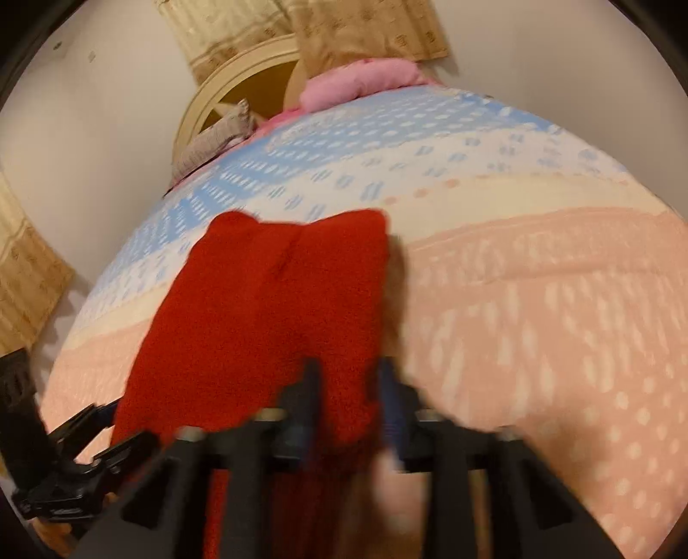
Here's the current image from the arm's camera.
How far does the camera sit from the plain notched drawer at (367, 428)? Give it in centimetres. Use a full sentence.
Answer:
The camera can't see the plain notched drawer from here.
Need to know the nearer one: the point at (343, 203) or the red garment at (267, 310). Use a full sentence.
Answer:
In this photo, of the point at (343, 203) and the red garment at (267, 310), the one closer to the camera is the red garment at (267, 310).
